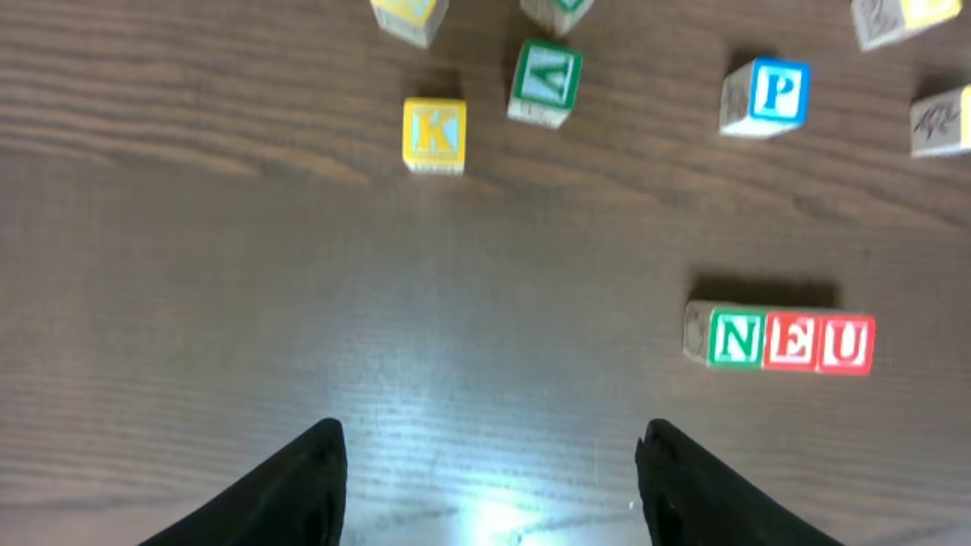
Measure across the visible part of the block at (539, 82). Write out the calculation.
Actual size: about 3.1 cm
Opposite edges: (514, 77), (576, 91)
Apparent size = sqrt((576 - 514)^2 + (91 - 77)^2) = 64 px
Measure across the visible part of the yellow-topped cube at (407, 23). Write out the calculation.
Actual size: about 3.1 cm
Opposite edges: (380, 23), (440, 23)
Apparent size = 440 - 380 = 60 px
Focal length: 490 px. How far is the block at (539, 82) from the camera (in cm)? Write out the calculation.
Depth = focal length * actual size / apparent size = 490 * 3.1 / 64 = 23.7 cm
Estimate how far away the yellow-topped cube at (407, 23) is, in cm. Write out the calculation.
Depth = focal length * actual size / apparent size = 490 * 3.1 / 60 = 25.3 cm
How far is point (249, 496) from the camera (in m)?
0.065
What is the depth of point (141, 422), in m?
0.269
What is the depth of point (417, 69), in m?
0.265
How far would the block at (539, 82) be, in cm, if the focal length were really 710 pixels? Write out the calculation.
Depth = focal length * actual size / apparent size = 710 * 3.1 / 64 = 34.4 cm
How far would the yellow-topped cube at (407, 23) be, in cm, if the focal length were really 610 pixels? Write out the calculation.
Depth = focal length * actual size / apparent size = 610 * 3.1 / 60 = 31.5 cm
